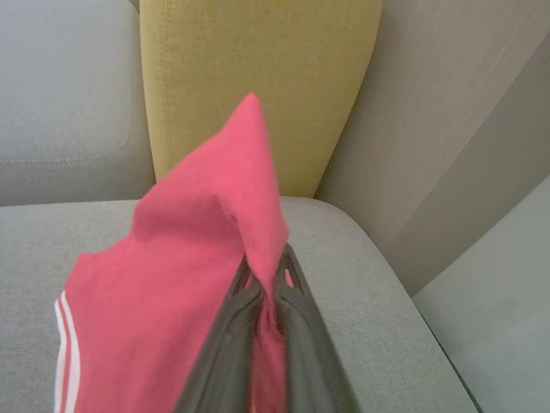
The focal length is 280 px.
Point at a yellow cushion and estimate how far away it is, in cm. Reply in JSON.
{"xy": [284, 49], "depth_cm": 34.0}
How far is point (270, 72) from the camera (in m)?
0.354
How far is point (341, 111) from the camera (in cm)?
42.7
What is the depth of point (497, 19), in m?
0.266
